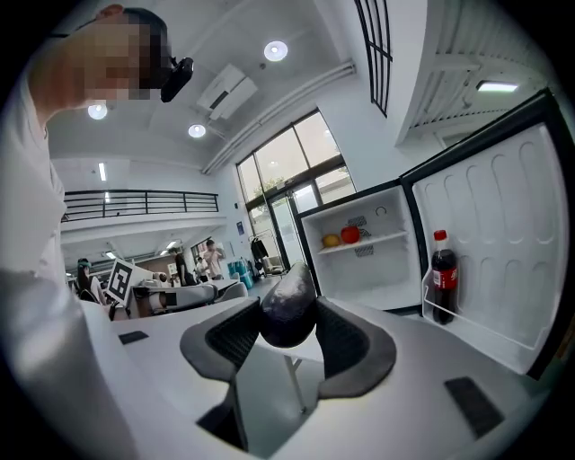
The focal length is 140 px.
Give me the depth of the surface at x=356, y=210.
59.5 centimeters
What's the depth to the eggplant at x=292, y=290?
10.2 centimeters
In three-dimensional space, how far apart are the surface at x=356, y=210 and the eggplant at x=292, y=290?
60.3 centimeters
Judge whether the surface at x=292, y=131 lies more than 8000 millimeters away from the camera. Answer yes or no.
no
